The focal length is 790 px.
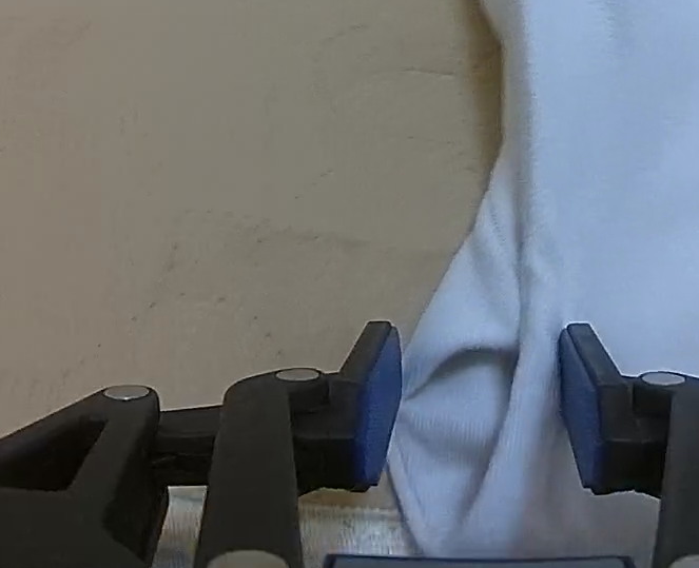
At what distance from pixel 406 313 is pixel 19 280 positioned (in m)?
0.097

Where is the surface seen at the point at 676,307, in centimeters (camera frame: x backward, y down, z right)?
(-16.3, 0.7, 7.1)

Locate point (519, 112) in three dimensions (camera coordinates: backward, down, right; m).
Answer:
(-0.178, -0.040, 0.040)

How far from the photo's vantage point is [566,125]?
172 millimetres

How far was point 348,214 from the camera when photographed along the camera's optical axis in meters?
0.192

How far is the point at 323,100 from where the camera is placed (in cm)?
20.3

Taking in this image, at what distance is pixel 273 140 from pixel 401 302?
0.053 metres

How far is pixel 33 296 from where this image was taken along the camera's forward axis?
0.608 feet

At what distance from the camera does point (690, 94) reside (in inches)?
6.71

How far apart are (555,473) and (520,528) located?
0.55 inches

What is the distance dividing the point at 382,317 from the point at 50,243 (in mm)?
85

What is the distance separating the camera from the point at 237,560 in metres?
0.069

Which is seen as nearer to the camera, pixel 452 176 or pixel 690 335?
pixel 690 335

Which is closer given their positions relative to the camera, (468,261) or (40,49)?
(468,261)

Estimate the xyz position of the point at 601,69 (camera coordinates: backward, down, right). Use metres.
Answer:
(-0.174, -0.050, 0.059)

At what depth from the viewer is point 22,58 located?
20.7 centimetres

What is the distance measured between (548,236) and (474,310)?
0.074 feet

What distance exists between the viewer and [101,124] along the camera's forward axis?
0.200m

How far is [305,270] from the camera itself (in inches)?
7.39

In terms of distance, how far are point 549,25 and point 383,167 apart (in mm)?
54
